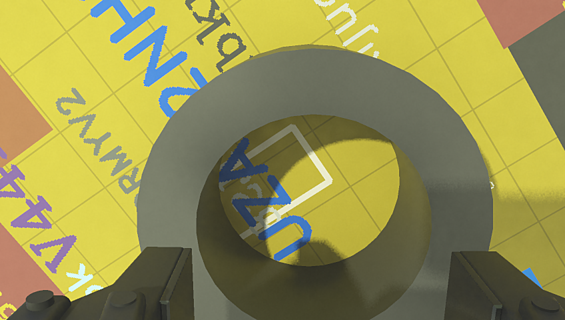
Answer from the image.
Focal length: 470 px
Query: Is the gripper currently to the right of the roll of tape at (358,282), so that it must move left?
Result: no
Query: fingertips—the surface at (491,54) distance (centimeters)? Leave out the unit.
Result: 12.2
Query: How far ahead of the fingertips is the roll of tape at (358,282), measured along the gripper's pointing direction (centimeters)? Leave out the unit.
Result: 6.3
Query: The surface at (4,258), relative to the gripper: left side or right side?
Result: left
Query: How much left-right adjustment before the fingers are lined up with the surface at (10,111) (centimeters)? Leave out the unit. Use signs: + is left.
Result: 12.1
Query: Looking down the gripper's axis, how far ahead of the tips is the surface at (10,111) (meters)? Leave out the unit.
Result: 0.089
